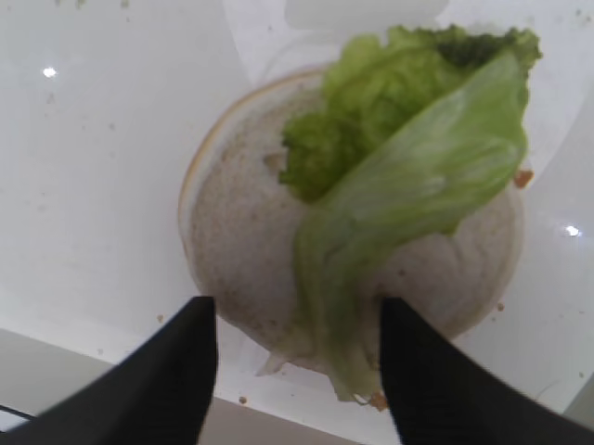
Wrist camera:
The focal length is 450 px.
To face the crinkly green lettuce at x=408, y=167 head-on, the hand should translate 2.3 centimetres to the right and 4.7 centimetres up.
